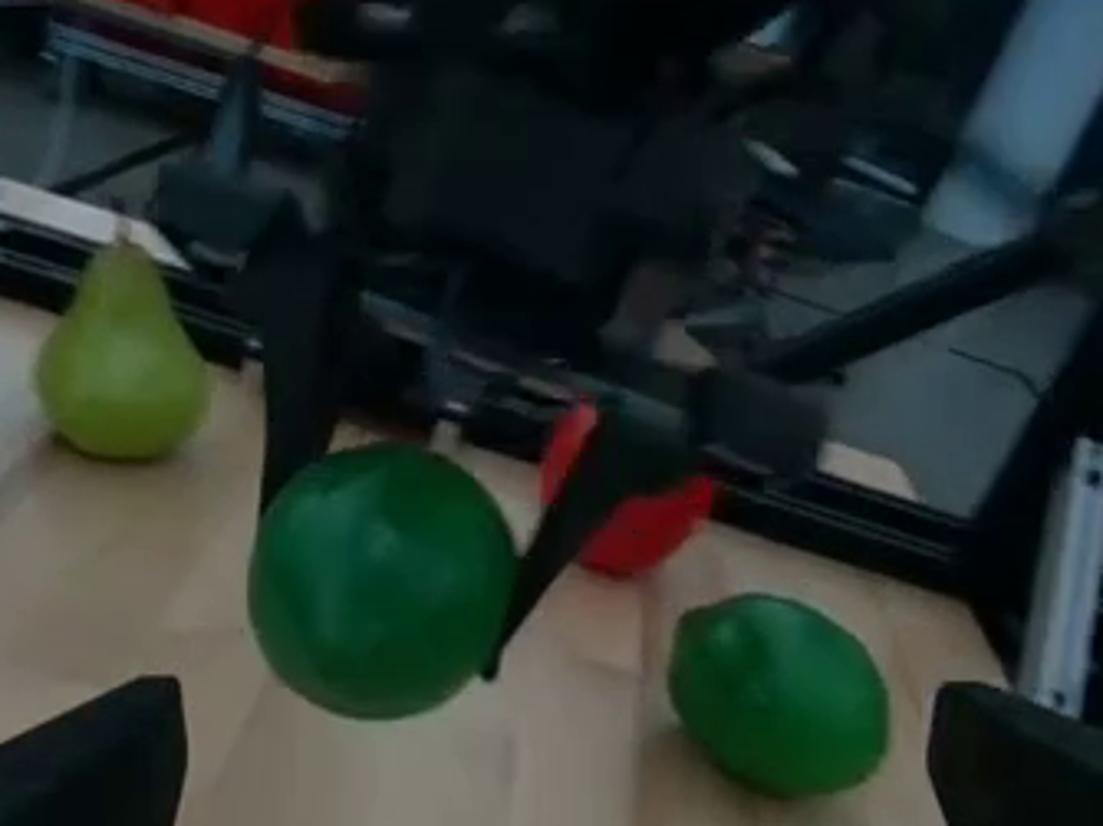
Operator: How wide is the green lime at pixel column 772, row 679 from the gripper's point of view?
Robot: 78 millimetres
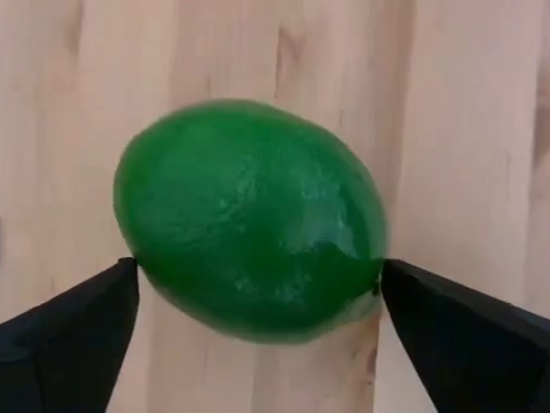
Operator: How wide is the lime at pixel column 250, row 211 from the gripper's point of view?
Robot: 74 millimetres
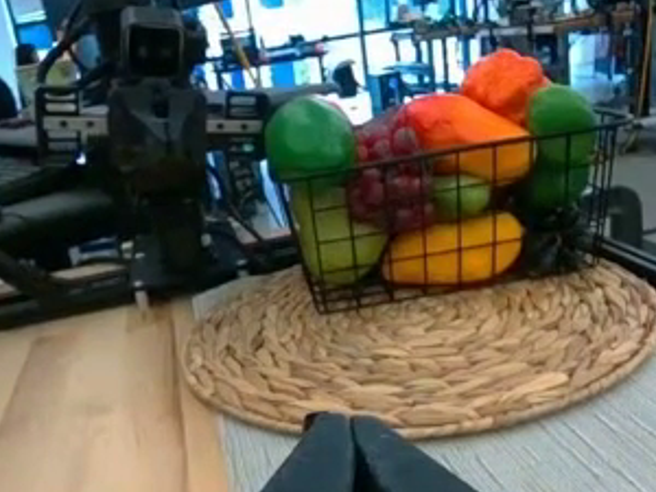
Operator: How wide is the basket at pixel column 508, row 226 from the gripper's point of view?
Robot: 114 millimetres
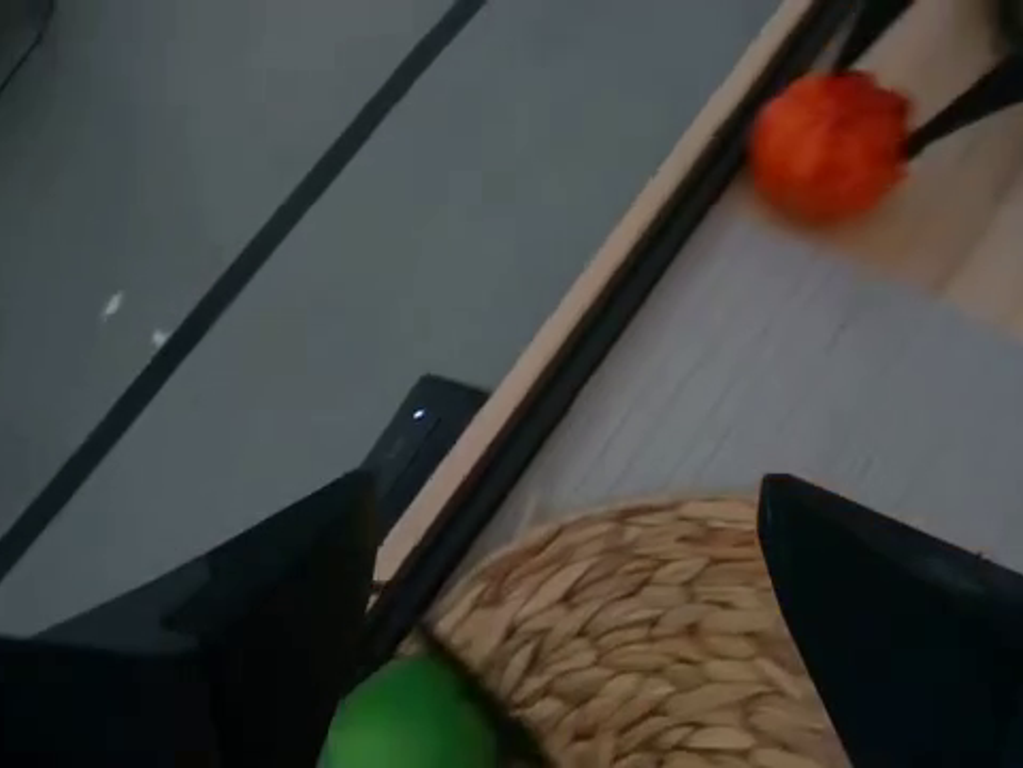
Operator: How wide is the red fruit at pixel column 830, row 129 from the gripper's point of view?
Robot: 75 millimetres
